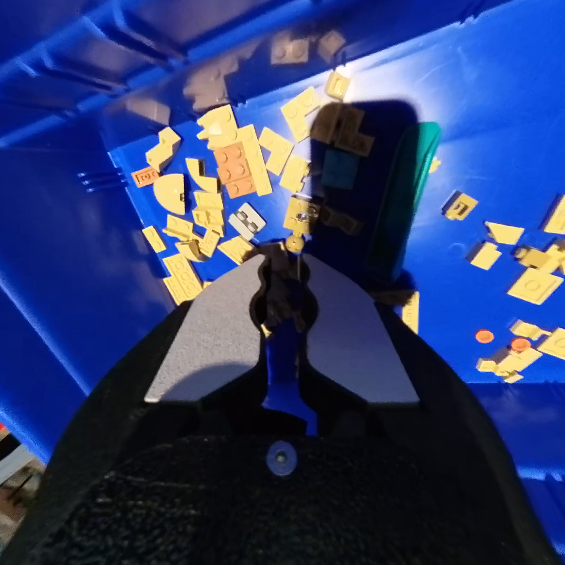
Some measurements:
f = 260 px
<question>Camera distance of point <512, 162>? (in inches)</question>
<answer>Estimated at 4.3 in.</answer>
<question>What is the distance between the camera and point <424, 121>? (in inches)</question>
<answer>Depth: 4.3 in.</answer>
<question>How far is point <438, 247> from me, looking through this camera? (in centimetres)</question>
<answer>It's 13.3 cm away.</answer>
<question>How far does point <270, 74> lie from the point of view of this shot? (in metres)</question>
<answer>Approximately 0.101 m.</answer>
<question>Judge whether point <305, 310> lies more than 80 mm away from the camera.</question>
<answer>Yep.</answer>
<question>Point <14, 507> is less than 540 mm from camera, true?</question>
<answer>Nope.</answer>
